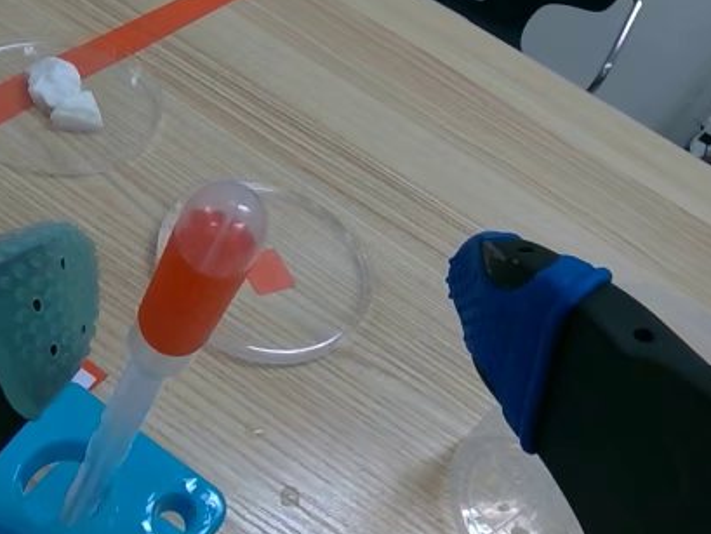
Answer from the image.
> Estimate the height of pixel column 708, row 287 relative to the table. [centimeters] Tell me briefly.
Its height is 0.0 centimeters.
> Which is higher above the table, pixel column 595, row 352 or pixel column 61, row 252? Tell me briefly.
Pixel column 595, row 352 is higher.
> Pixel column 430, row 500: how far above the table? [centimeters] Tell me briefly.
It's 0.0 centimeters up.
